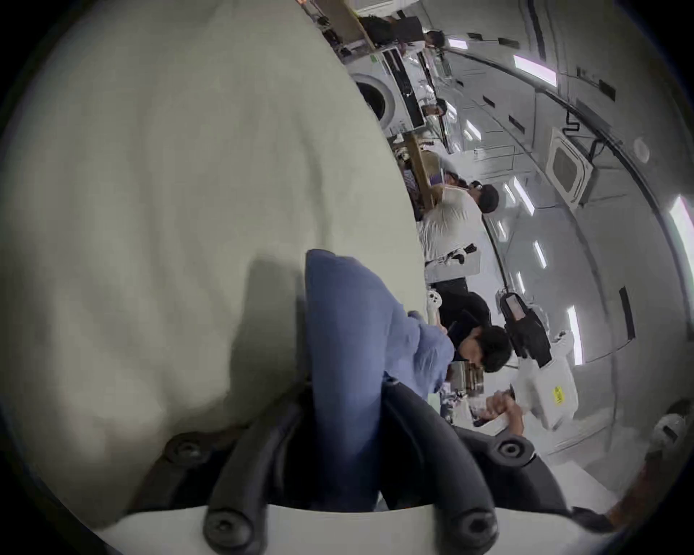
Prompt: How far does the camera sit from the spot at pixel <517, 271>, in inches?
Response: 233.5

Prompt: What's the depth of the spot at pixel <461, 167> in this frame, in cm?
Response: 527.6

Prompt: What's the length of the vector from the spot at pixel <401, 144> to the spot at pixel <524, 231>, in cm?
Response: 745.8

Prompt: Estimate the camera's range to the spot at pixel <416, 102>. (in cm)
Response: 91.8

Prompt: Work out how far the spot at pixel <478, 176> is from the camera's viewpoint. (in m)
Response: 5.366

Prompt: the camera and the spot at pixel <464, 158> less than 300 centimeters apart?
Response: no

